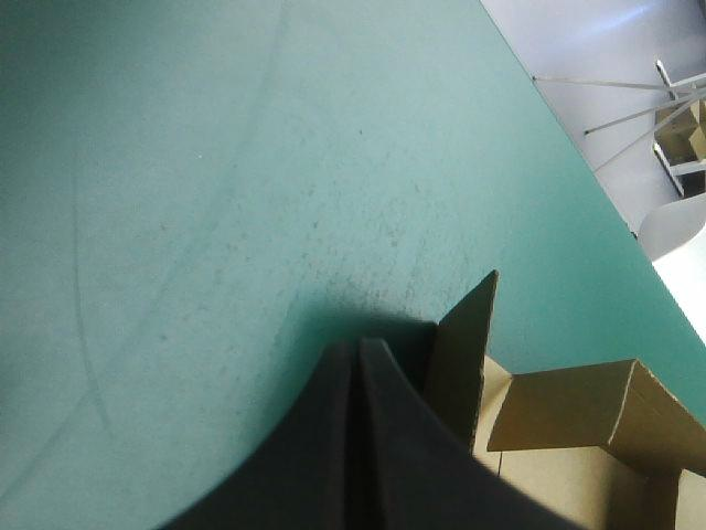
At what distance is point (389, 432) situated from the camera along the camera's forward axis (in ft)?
0.264

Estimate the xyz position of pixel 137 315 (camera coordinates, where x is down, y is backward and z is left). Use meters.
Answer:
(0.034, -0.242, 0.093)

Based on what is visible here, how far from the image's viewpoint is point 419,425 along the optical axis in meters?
0.082

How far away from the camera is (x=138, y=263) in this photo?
24.7cm

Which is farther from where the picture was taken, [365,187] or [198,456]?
[365,187]

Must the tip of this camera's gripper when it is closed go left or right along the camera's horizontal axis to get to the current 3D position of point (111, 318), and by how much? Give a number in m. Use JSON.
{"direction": "left", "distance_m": 0.102}

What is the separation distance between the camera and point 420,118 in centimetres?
43.1

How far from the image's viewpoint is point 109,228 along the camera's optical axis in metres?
0.241

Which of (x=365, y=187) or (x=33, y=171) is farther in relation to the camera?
(x=365, y=187)

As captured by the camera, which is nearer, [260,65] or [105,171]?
[105,171]

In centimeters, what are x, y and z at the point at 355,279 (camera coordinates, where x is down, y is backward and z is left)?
(2.7, -34.4, -0.5)

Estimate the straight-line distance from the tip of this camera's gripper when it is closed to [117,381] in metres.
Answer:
0.151

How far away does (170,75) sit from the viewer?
0.277m

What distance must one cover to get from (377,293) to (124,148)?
0.178m

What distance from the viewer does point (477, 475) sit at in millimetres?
69

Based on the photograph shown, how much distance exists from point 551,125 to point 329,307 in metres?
0.409

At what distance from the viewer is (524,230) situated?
0.521 meters

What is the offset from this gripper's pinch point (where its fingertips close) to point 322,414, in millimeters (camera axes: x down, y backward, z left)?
(-4, 34, 6)

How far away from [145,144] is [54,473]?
144 millimetres

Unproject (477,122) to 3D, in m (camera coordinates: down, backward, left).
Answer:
(-0.105, -0.495, -0.116)

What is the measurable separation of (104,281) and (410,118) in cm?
26.5

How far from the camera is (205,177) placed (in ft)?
0.918

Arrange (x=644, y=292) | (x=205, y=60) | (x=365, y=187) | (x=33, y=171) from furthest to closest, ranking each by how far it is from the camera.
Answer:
(x=644, y=292) → (x=365, y=187) → (x=205, y=60) → (x=33, y=171)

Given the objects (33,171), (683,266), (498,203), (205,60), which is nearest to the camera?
(33,171)

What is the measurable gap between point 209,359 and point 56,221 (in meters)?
0.091

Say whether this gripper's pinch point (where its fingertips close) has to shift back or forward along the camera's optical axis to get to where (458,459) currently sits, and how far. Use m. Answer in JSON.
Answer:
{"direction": "back", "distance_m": 0.047}

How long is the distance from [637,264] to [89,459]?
69.9cm
